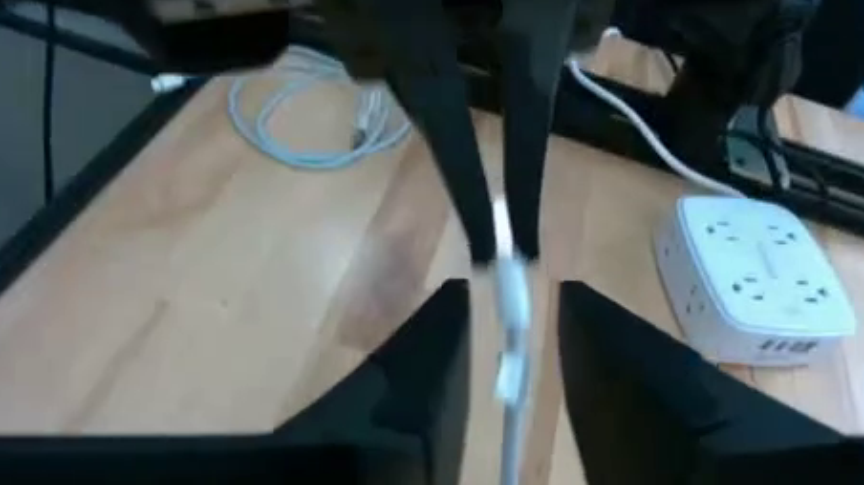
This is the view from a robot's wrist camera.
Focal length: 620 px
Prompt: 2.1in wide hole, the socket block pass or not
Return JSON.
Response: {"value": false}

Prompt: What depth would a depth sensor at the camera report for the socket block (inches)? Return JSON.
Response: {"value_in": 15.0}

